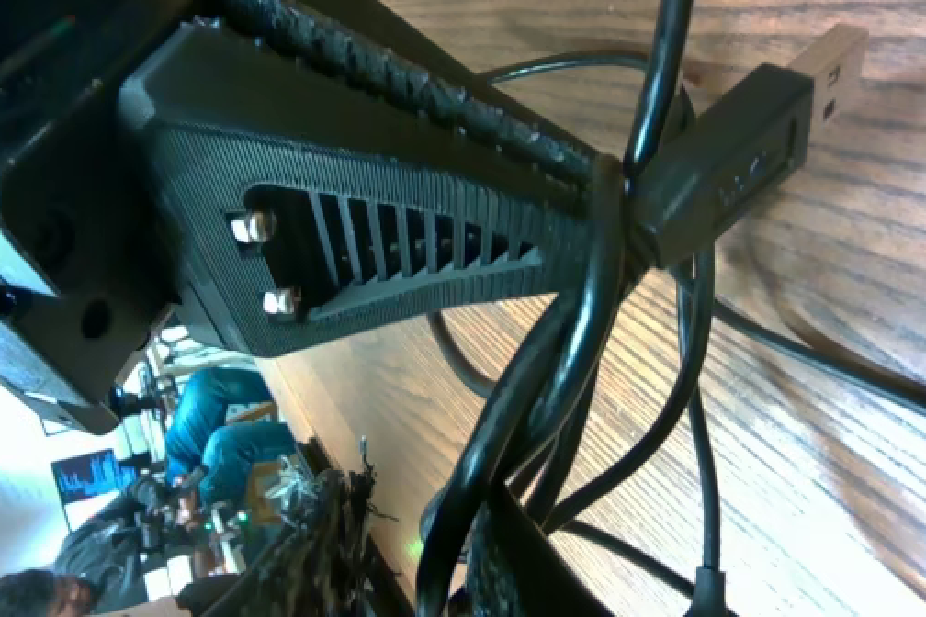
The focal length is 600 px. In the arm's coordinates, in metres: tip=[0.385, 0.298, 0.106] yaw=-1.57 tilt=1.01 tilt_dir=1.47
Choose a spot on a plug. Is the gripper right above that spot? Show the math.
Plug: pixel (741, 149)
Going straight down, the gripper lands at: (802, 341)
Error right in the image ≈ 0.014 m (measured in the arm's xy plane; from this camera angle, the point appears left of the landing spot)
Error up in the image ≈ 0.053 m
Image right, in the arm's axes = (cos(yaw), sin(yaw)) = (cos(-1.57), sin(-1.57)) = (0.001, -1.000)
Image up, in the arm's axes = (-sin(yaw), cos(yaw)) = (1.000, 0.001)
Move = error right × image right + error up × image up = 0.014 × (0.001, -1.000) + 0.053 × (1.000, 0.001) = (0.053, -0.014) m
Goal = tip + move = (0.385, 0.298) + (0.053, -0.014) = (0.438, 0.284) m
Distance to move = √(0.053² + (-0.014)²) = 0.055 m
Lined up (within 0.02 m)? 0.055 ≥ 0.02, so no
